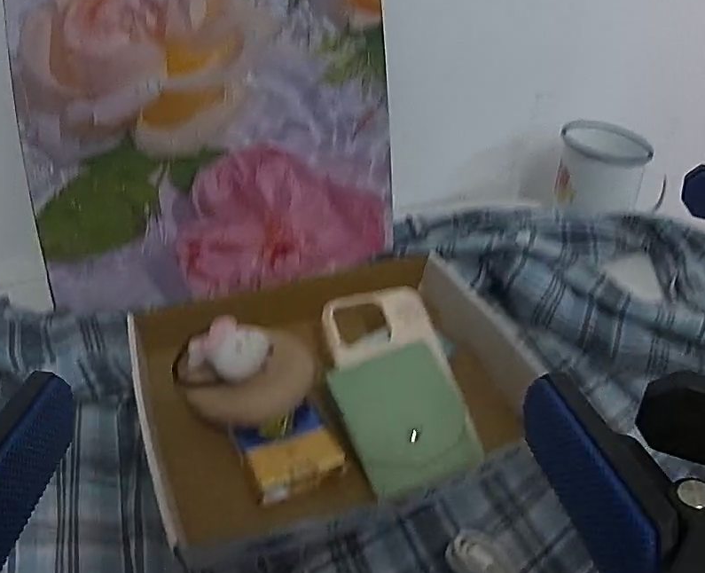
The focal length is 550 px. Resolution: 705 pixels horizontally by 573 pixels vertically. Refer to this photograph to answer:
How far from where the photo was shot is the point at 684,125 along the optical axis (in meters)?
0.730

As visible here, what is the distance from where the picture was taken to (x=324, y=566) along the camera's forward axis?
0.890 ft

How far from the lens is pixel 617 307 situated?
1.372 feet

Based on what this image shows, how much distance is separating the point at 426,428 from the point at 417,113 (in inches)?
12.99

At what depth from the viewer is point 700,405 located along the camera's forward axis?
3.23 inches

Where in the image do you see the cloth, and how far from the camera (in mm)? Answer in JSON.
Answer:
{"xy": [89, 516], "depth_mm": 274}

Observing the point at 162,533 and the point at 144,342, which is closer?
the point at 162,533

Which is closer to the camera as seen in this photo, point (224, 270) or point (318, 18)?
point (318, 18)

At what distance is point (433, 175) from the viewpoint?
57.7 cm

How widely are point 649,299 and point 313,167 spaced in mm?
338

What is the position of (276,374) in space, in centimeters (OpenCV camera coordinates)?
(-4.5, 5.4, 32.7)

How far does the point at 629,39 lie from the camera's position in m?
0.587

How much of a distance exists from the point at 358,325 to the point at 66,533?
0.236 metres

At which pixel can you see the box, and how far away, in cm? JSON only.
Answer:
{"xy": [160, 472], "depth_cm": 27.2}

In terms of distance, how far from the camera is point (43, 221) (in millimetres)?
369

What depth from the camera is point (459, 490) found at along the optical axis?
0.312 m

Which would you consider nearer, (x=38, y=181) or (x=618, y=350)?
(x=38, y=181)

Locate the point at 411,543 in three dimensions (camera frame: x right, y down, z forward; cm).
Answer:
(3.6, 14.6, 28.4)

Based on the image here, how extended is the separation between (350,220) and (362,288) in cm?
6.7
